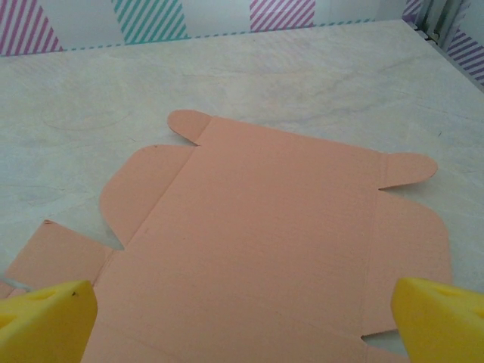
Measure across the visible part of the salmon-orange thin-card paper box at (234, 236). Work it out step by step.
Real span ≈ 26.6 cm
Edges: (33, 236), (447, 236)
Span in the image = 447 - 33 = 414 px
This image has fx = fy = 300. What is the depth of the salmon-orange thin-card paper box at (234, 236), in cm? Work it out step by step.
Depth = focal length * real span / span in the image = 300 * 26.6 / 414 = 19.3 cm
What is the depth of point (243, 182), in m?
0.219
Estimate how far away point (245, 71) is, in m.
0.323
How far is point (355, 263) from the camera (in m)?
0.173
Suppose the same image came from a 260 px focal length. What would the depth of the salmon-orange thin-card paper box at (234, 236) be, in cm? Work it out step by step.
Depth = focal length * real span / span in the image = 260 * 26.6 / 414 = 16.7 cm
